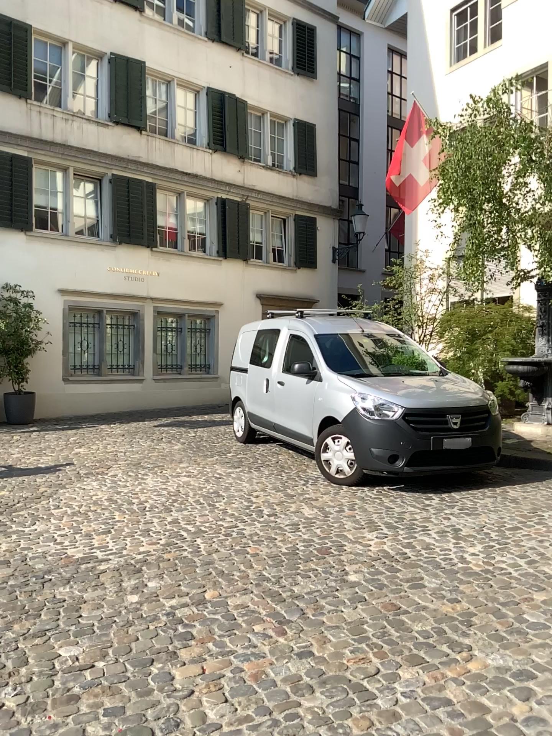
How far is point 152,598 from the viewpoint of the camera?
3395mm

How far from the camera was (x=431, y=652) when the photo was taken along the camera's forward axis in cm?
272

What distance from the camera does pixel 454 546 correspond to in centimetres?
404

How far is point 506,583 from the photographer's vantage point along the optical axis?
11.2 ft

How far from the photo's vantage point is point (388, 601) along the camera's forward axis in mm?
3250

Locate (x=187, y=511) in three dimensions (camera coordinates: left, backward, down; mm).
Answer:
(735, -4977, 1188)

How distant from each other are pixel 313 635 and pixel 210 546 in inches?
56.1

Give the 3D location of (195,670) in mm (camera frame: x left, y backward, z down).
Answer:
(354, -2654, 1320)

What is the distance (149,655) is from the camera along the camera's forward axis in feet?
9.12

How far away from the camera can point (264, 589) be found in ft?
11.3

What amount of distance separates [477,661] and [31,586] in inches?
97.6

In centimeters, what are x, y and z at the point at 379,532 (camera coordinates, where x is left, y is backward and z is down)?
(-74, -440, 120)

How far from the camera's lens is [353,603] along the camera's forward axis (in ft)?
10.6

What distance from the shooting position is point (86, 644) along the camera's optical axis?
2.90 meters
